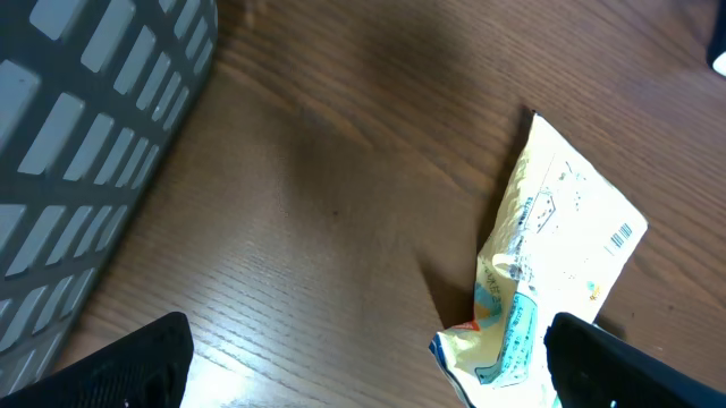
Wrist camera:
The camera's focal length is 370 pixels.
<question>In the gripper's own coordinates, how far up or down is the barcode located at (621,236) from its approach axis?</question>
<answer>6.4 cm down</answer>
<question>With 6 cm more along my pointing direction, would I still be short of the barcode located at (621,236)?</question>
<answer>Yes</answer>
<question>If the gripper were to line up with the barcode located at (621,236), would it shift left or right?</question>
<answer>Right</answer>
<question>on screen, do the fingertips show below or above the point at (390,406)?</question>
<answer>Above</answer>
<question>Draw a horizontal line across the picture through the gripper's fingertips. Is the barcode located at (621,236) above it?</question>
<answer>Yes</answer>
